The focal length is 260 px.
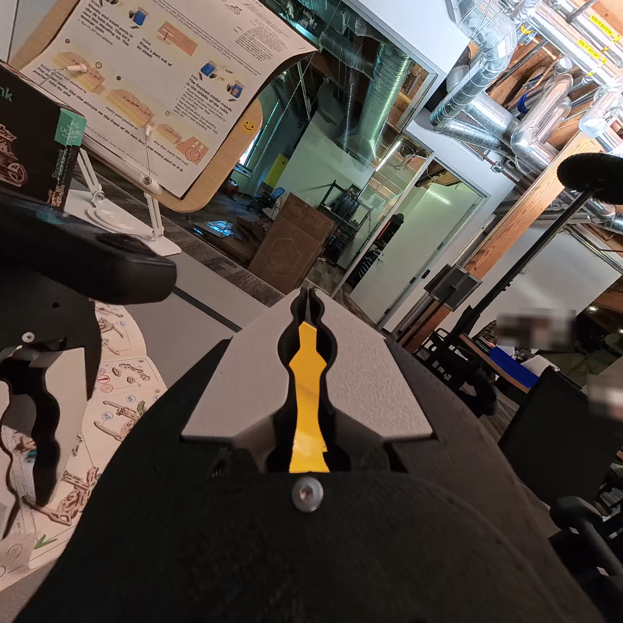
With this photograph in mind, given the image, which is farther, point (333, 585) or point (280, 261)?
point (280, 261)

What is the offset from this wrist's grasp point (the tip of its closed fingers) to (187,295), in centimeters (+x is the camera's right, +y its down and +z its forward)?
(-22.3, -1.5, 31.9)

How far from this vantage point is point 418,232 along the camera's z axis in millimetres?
4256

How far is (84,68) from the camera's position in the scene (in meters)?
0.395

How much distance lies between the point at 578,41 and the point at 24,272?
3.240m

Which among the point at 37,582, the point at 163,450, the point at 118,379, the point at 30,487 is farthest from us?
the point at 118,379

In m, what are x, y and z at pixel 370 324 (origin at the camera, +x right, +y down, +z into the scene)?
(0.965, 0.210, 4.282)

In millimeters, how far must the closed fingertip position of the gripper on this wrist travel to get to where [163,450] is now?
108

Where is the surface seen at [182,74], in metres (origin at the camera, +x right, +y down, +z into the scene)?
(-0.203, -0.373, 0.411)

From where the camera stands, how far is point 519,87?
10.013ft

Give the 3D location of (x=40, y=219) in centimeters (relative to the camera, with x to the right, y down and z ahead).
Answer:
(-11.8, -4.0, 11.4)

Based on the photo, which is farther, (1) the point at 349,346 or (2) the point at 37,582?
(2) the point at 37,582

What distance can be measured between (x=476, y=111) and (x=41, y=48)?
135.98 inches

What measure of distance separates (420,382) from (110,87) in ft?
1.961

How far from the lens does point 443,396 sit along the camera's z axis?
7.4cm

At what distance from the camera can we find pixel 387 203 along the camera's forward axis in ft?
13.512

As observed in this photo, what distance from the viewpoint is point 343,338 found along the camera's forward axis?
0.313ft

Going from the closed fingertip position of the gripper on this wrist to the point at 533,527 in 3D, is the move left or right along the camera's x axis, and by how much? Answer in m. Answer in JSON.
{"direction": "right", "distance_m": 0.043}

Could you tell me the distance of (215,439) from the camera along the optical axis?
6.4 centimetres

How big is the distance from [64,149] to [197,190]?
16.0 centimetres

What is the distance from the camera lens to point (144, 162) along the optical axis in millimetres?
406

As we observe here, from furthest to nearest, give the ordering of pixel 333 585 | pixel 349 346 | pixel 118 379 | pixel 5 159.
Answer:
pixel 5 159
pixel 118 379
pixel 349 346
pixel 333 585

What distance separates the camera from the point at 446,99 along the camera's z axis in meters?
2.577

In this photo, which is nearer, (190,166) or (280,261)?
(190,166)

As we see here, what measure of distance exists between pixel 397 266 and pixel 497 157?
1.872m

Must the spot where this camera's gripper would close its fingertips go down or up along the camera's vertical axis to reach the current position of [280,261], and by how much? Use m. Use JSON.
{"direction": "up", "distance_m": 0.536}

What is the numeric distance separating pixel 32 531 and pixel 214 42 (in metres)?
0.619
